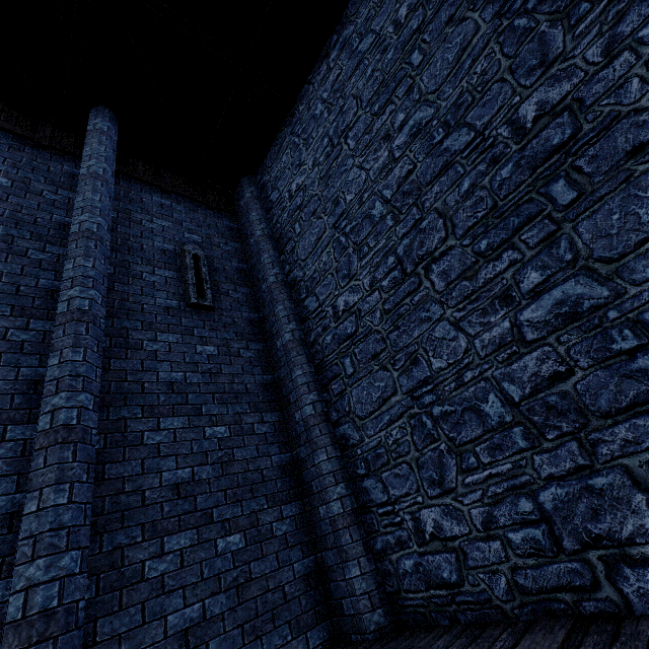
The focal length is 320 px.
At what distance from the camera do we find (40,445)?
3.19m

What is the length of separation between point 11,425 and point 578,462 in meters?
5.91

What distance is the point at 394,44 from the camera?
550 centimetres

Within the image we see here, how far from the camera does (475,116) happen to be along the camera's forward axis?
165 inches

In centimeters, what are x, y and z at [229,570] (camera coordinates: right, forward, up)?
(-120, 410, -311)

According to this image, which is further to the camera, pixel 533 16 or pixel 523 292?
pixel 533 16

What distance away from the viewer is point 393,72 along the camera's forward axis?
214 inches

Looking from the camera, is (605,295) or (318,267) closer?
(605,295)

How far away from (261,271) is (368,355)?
3.59 m

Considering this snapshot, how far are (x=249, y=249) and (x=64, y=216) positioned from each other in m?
3.56

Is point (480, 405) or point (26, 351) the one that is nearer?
point (480, 405)

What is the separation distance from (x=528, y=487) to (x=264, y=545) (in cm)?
346

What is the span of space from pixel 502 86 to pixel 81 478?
20.9 ft

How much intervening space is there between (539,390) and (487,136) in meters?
3.10

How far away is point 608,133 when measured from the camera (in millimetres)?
3094

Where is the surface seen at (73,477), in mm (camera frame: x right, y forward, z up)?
(-2393, 3094, -1455)

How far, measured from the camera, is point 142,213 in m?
6.85

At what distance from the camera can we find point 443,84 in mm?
4625

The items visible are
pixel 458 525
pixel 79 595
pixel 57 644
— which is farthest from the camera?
pixel 458 525

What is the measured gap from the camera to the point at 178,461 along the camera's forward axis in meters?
4.48

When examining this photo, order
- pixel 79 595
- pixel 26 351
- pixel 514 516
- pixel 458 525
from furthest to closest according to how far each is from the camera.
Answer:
pixel 26 351 → pixel 458 525 → pixel 514 516 → pixel 79 595

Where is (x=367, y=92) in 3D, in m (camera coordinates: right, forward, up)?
(0.78, 5.88, 4.20)

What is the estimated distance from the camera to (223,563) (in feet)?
13.5
